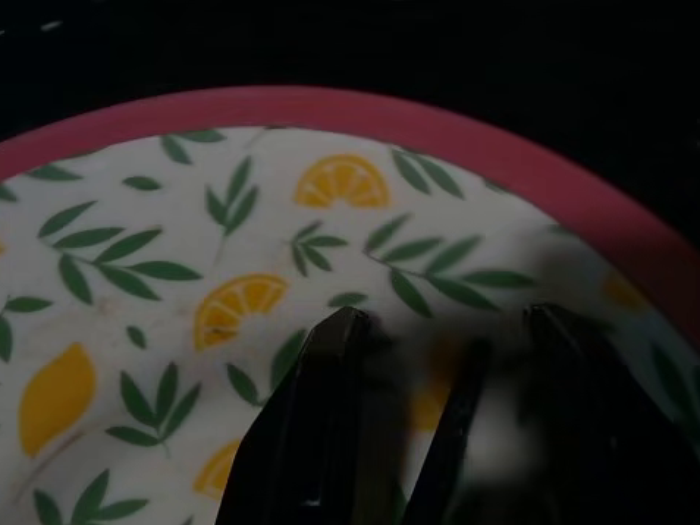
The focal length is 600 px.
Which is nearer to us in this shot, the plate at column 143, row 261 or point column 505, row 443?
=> Point column 505, row 443
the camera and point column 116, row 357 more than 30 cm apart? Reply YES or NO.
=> NO
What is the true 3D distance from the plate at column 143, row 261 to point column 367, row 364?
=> 5.1 cm
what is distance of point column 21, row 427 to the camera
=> 11.9 cm
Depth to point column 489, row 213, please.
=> 11.1 cm
